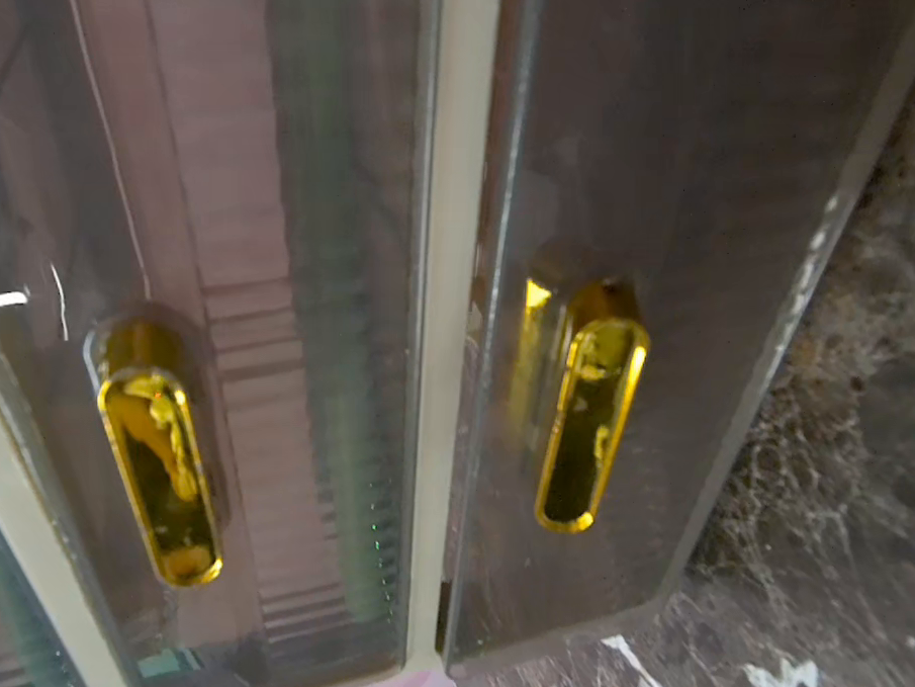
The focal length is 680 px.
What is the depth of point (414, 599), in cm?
15.4
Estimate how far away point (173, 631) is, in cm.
14.2
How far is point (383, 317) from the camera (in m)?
0.108
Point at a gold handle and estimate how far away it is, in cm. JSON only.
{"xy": [144, 366], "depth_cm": 9.6}
